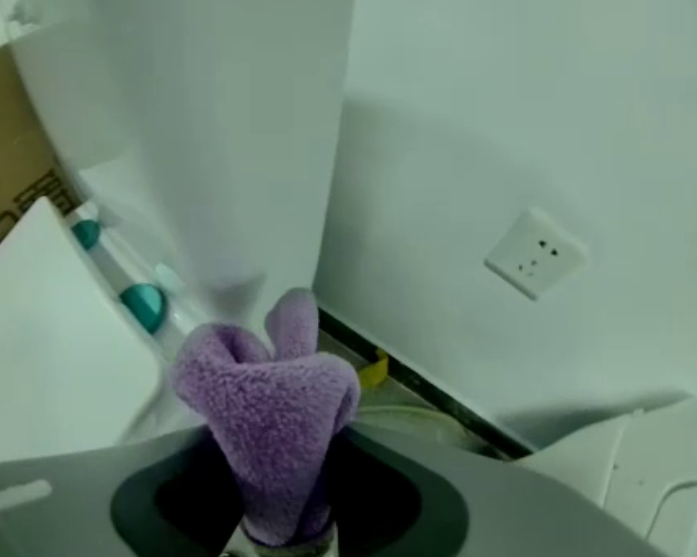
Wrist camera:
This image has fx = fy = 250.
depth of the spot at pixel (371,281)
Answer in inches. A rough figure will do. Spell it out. Seventeen inches.
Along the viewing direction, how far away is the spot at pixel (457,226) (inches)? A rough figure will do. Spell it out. Twelve inches.
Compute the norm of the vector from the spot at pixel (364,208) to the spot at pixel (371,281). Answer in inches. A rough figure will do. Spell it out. Five inches.
